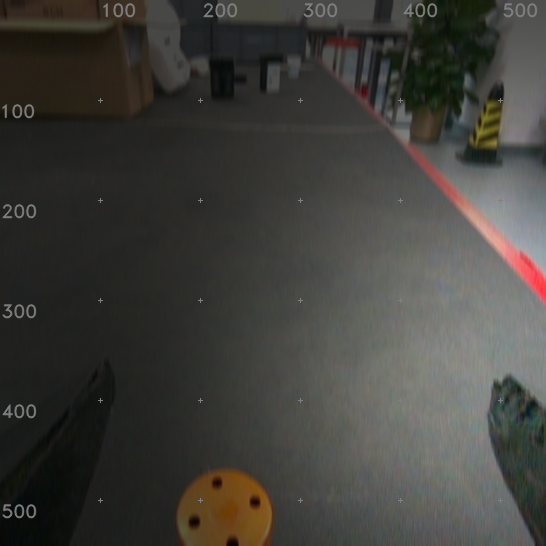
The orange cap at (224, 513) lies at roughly 21.9 cm from the camera.
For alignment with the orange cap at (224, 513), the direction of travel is left.
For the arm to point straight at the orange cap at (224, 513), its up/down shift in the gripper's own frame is 13.7 cm down.
